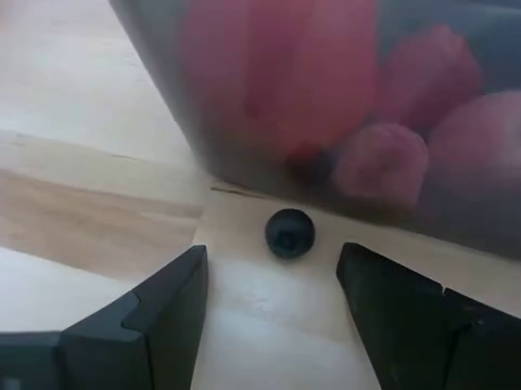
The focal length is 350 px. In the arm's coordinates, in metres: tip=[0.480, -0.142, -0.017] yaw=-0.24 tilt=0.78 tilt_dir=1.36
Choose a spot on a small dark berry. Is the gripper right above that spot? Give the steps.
Small dark berry: pixel (290, 232)
Spot straight below the gripper: (277, 255)
Gap right in the picture ≈ 0.004 m
Gap up in the picture ≈ 0.006 m
Picture right, in the arm's axes = (cos(yaw), sin(yaw)) = (cos(-0.24), sin(-0.24)) = (0.971, -0.238)
Picture up, in the arm's axes = (-sin(yaw), cos(yaw)) = (0.238, 0.971)
Move = gap right · picture right + gap up · picture up = 0.004 · (0.971, -0.238) + 0.006 · (0.238, 0.971) = (0.005, 0.005) m
Target = tip + move = (0.480, -0.142) + (0.005, 0.005) = (0.485, -0.137) m
Length of the move = √(0.005² + 0.005²) = 0.007 m
Lined up (within 0.02 m)? 0.007 < 0.02, so yes
